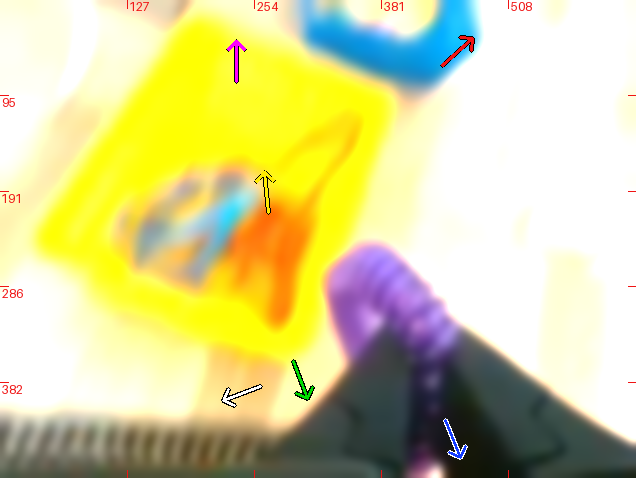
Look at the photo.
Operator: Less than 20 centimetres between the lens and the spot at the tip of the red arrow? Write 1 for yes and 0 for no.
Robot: 0
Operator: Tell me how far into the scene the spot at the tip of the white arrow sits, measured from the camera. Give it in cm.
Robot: 27.2 centimetres
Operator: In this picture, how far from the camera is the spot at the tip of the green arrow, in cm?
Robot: 28.1 centimetres
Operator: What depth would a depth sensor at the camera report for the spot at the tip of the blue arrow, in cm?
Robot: 7.6 centimetres
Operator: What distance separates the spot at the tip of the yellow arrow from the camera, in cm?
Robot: 33.0 centimetres
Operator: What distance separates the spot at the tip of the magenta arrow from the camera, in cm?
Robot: 30.5 centimetres
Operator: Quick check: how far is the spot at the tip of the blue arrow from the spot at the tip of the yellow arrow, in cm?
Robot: 26.7 centimetres
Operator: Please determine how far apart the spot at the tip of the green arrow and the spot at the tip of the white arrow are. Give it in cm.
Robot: 4.0 centimetres
